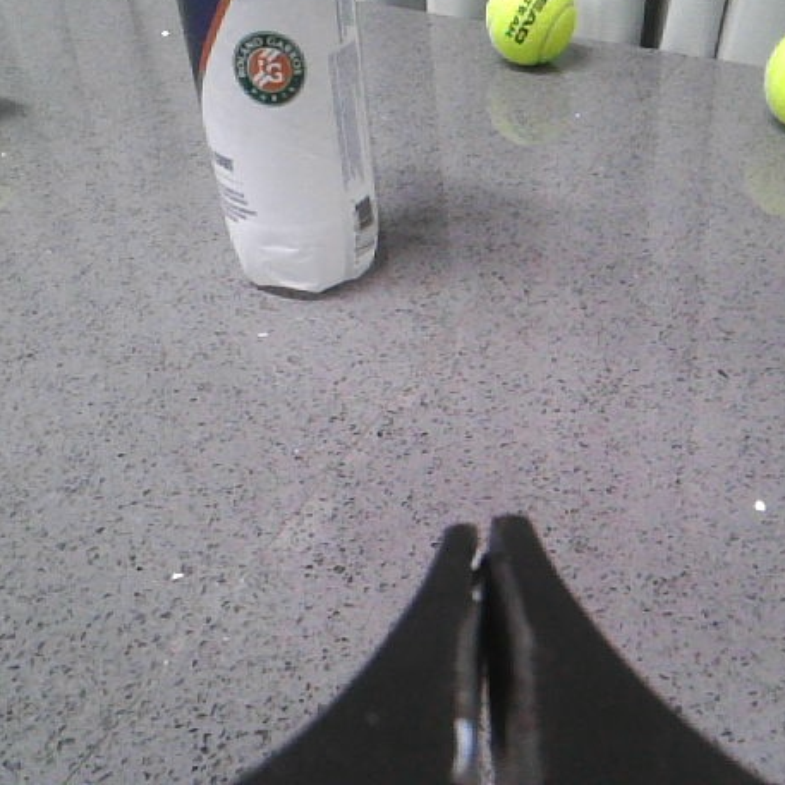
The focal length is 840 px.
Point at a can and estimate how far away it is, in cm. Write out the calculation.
Location: (286, 124)
Edge pixels: (204, 131), (366, 113)
Size in pixels = sqrt((366 - 204)**2 + (131 - 113)**2) = 163 px
Real size ~ 7.0 cm
Distance from the camera = focal length * real size / size in pixels = 840 * 7.0 / 163 = 36.1 cm
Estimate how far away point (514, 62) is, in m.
0.629
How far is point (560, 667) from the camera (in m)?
0.077
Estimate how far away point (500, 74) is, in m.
0.625
